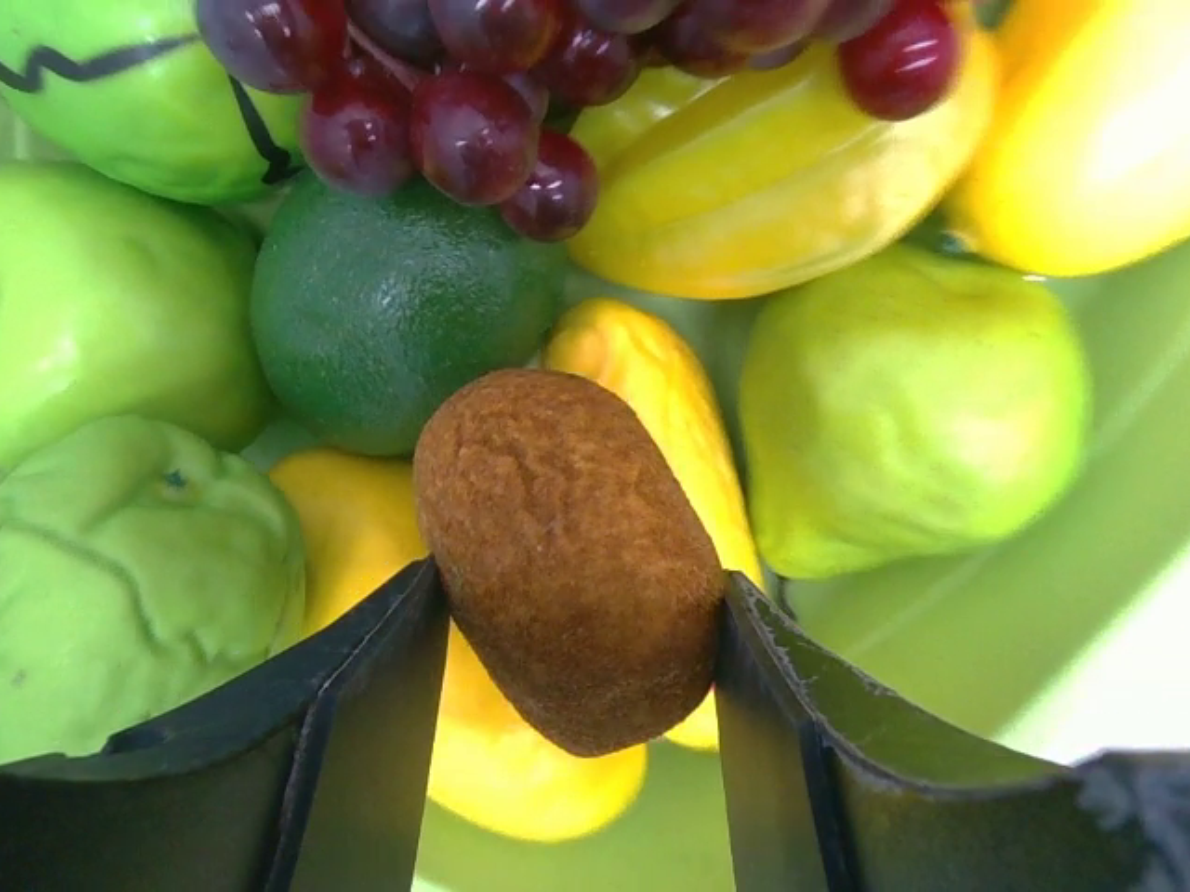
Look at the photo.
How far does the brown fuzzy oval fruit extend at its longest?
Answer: 0.070 meters.
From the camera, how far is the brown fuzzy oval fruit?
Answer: 0.125 meters.
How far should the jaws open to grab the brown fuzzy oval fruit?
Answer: 0.044 meters.
